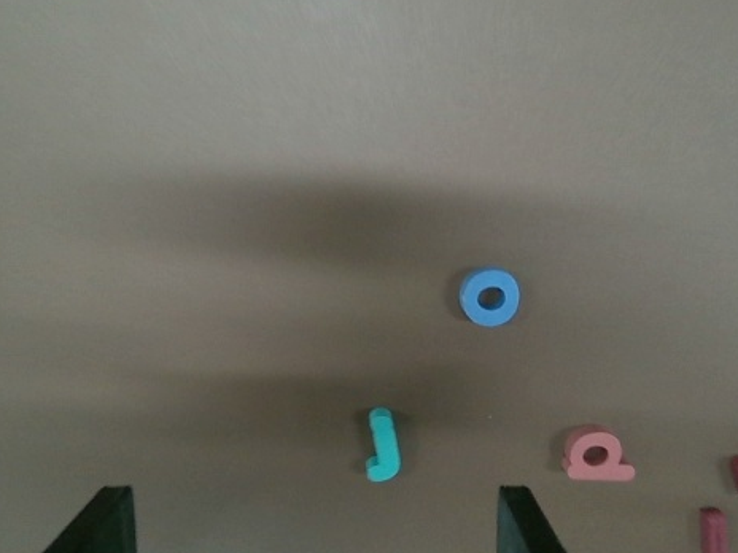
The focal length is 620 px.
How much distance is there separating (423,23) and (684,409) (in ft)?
0.685

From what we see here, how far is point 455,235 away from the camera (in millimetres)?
259

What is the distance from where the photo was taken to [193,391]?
27.1 cm

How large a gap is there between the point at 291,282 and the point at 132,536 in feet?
0.412

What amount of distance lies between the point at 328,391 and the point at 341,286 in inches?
1.92

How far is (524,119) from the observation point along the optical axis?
0.249 meters

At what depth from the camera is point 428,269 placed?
10.34 inches

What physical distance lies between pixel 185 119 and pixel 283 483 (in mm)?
167

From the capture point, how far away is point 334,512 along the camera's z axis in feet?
0.952

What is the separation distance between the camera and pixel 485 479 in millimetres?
290

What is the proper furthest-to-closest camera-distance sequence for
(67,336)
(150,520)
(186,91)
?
(150,520), (67,336), (186,91)

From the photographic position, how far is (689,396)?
28.6 cm

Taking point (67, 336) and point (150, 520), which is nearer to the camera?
point (67, 336)

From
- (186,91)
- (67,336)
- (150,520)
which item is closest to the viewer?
(186,91)

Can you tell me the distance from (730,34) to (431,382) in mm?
187

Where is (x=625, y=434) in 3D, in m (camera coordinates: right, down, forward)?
(0.119, 0.073, 0.289)

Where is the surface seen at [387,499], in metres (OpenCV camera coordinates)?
(0.008, 0.105, 0.290)

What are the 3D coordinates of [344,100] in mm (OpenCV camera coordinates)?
(-10, -70, 243)

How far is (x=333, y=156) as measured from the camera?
248 millimetres

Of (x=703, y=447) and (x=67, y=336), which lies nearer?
(x=67, y=336)

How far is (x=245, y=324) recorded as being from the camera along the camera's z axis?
0.867 feet

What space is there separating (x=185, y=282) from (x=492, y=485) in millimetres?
169

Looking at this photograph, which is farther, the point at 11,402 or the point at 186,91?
the point at 11,402
